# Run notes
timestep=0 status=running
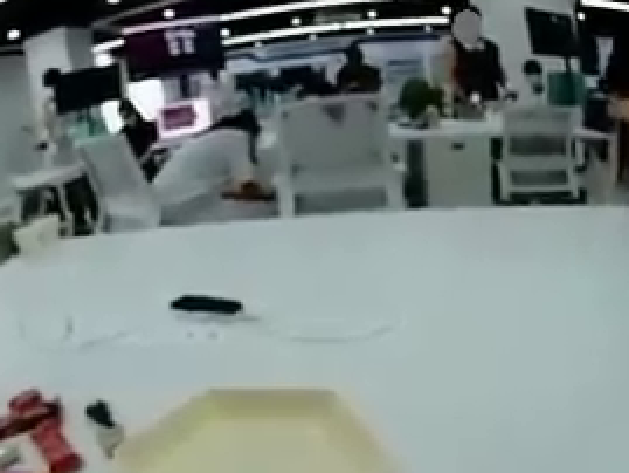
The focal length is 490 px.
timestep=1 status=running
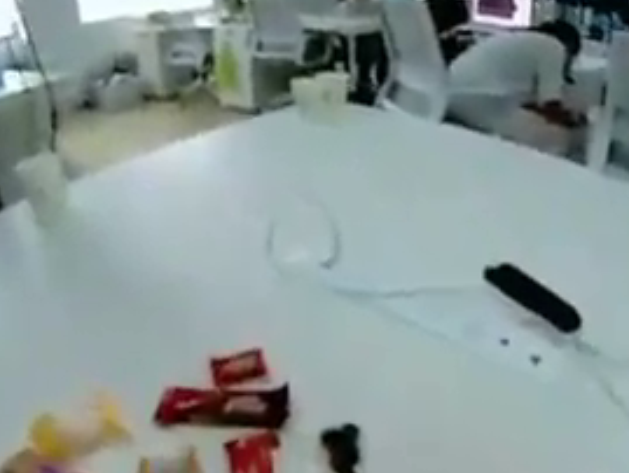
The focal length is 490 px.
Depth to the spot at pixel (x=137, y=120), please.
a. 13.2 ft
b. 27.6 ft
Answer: a
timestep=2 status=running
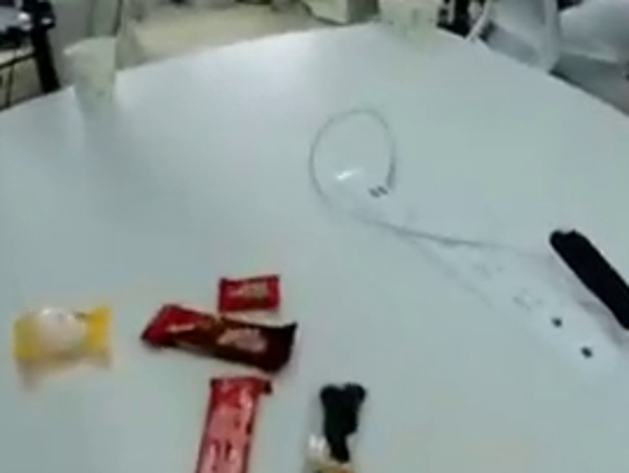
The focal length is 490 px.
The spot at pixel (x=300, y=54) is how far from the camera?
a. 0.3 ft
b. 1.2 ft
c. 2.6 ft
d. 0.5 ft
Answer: c
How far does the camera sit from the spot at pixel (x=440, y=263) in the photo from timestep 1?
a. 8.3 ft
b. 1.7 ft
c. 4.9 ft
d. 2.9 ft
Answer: b
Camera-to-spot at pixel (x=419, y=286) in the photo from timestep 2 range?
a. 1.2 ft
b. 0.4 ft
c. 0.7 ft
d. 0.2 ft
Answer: a
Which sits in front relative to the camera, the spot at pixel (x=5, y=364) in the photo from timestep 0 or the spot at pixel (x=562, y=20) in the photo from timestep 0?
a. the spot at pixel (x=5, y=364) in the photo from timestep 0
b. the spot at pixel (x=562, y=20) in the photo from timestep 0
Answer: a
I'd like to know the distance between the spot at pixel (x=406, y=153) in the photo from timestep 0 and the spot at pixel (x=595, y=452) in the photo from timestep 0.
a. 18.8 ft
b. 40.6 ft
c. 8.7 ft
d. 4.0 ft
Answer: c
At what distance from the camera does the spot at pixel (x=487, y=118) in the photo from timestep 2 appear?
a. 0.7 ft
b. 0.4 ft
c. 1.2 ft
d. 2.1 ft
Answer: d
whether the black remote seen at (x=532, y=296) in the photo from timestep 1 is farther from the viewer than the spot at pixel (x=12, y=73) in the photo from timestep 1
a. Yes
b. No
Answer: b
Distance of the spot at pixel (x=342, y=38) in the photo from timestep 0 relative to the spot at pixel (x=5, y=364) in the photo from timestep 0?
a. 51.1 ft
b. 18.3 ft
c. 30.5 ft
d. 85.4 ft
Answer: b
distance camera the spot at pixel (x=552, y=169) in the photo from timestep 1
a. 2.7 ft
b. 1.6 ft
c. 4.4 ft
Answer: a
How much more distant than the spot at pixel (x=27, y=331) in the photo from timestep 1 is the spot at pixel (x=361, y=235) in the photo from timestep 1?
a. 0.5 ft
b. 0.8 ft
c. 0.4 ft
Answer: a
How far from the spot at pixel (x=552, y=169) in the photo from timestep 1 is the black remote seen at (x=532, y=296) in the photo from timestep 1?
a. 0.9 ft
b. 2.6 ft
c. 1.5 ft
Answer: c
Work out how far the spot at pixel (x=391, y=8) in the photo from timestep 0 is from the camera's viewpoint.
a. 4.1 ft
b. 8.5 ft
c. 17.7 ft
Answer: c
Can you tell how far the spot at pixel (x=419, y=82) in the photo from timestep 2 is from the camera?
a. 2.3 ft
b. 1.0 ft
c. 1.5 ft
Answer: a
